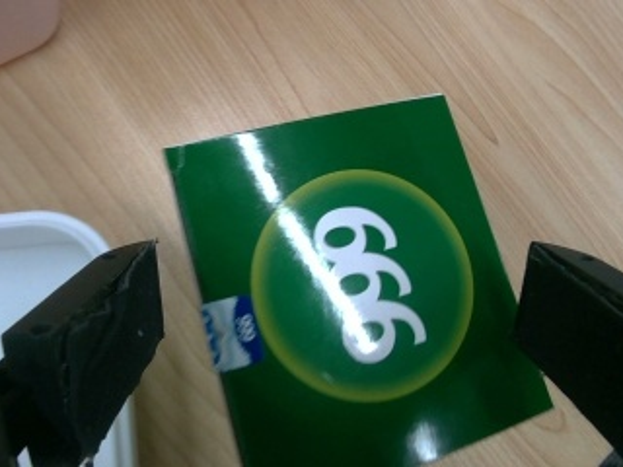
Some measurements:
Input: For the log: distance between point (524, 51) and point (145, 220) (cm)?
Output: 20.1 cm
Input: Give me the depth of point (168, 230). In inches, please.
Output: 6.7 in
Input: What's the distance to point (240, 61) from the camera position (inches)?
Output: 7.4 in
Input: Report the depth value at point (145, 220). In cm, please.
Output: 16.8 cm
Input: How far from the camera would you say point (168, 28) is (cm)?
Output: 18.4 cm
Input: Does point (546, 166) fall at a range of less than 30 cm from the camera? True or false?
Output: true
